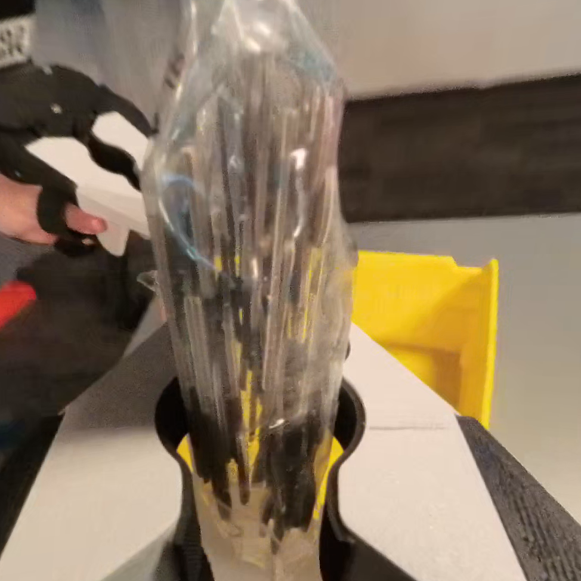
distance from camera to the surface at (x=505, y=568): 0.06 m.
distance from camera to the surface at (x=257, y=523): 0.10 m.
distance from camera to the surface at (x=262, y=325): 0.07 m.
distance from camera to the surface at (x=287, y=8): 0.07 m.
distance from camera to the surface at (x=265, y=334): 0.08 m.
